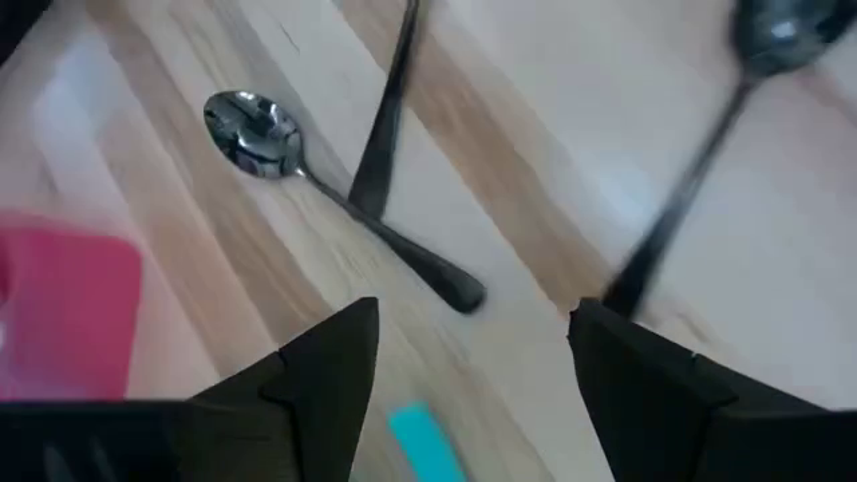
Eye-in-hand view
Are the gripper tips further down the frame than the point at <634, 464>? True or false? false
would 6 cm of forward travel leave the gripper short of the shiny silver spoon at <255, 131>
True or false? true
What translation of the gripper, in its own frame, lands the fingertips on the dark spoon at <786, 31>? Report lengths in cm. right 12 cm; up 7 cm; forward 8 cm
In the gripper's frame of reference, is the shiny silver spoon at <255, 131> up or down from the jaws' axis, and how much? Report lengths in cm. up 3 cm
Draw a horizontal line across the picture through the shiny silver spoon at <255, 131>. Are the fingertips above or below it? below
